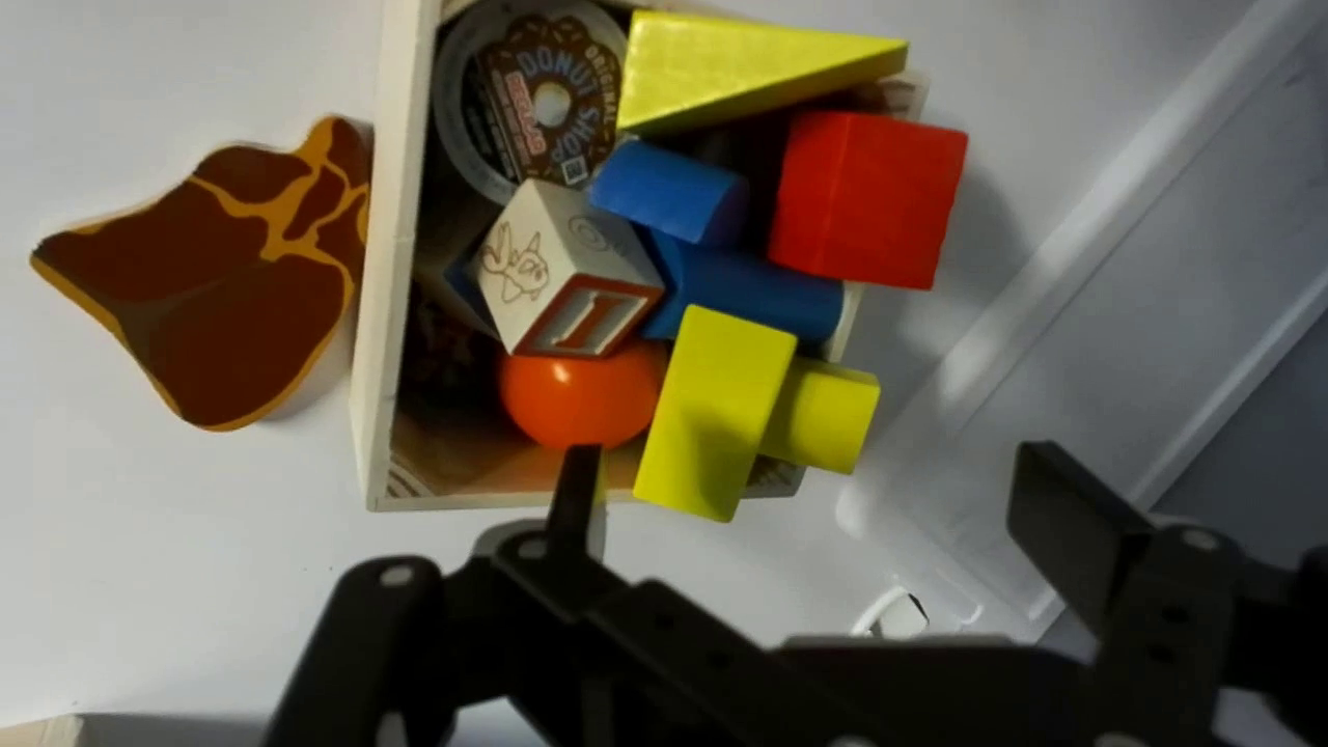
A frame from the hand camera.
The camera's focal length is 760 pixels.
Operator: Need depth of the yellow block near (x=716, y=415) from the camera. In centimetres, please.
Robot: 19.8 centimetres.
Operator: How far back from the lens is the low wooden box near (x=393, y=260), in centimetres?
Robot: 16.3 centimetres.
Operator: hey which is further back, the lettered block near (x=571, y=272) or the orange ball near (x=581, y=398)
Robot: The orange ball.
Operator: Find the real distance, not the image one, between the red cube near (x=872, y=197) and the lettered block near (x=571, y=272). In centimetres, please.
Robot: 7.5 centimetres.
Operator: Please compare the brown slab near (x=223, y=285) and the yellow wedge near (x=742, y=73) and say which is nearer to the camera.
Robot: The yellow wedge.
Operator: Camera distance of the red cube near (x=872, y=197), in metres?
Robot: 0.182 metres.
